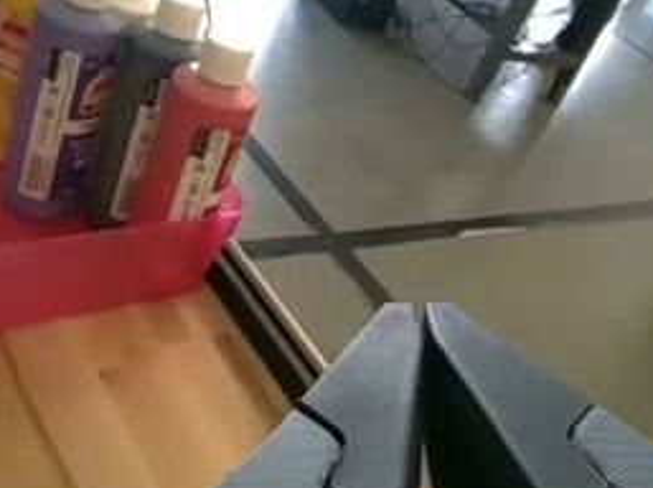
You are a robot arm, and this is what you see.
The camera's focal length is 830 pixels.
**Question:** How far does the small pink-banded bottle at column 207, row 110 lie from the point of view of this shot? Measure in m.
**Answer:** 0.440 meters

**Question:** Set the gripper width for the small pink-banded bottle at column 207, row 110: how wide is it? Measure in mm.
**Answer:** 46 millimeters

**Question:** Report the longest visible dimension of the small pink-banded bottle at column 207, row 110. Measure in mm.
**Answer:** 105 millimeters

